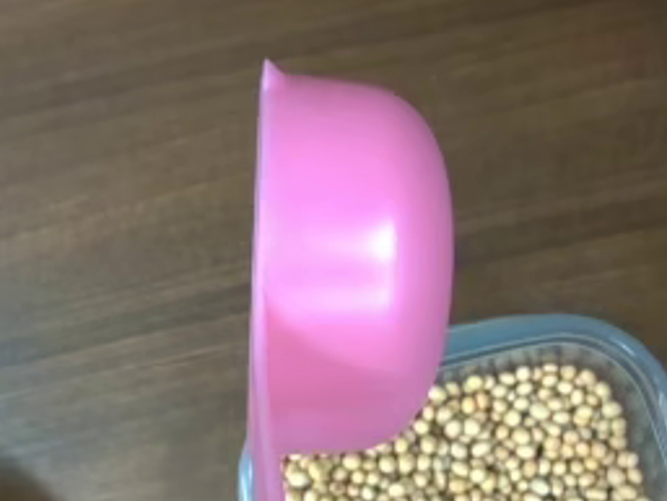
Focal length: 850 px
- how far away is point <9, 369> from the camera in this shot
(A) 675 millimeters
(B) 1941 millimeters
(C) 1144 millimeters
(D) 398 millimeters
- (D) 398 millimeters
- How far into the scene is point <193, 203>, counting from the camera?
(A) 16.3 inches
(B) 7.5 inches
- (A) 16.3 inches
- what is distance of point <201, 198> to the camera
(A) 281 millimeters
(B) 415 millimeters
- (B) 415 millimeters
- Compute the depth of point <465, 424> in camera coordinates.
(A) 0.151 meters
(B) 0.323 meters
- (B) 0.323 meters
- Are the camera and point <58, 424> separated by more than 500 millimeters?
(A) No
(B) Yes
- (A) No
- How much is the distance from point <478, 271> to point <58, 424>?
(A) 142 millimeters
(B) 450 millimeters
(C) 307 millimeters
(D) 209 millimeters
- (D) 209 millimeters
